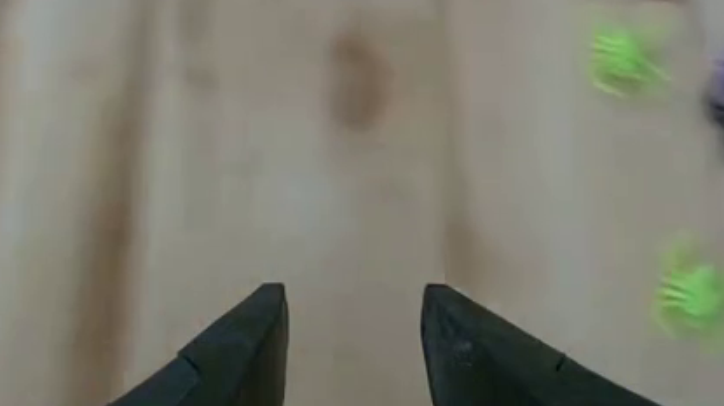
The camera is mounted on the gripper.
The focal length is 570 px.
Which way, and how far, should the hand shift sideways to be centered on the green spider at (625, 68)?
Roughly 9.5 centimetres right for the green spider at (625, 68).
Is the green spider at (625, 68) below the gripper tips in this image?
No.
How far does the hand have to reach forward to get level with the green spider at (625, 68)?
That'd be 9.7 centimetres.
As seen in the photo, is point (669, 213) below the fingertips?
No.
